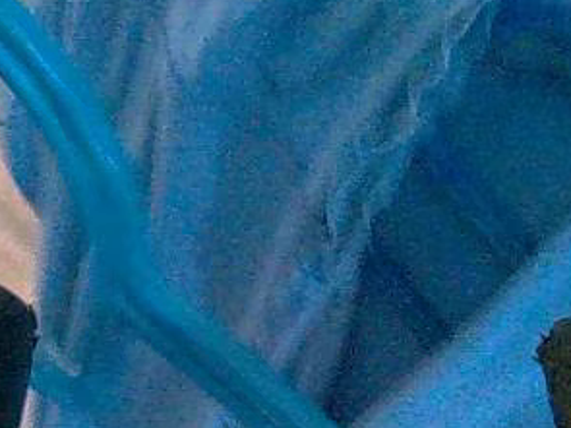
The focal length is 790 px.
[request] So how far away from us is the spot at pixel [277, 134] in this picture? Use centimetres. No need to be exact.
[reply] 26 centimetres.
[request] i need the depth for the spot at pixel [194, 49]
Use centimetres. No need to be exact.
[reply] 27 centimetres.
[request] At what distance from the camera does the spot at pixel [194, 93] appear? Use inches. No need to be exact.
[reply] 11 inches.
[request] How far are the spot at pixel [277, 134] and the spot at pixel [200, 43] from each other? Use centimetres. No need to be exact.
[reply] 4 centimetres.
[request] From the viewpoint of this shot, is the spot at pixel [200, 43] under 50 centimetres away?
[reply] Yep.
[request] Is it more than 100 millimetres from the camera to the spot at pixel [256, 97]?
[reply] Yep.
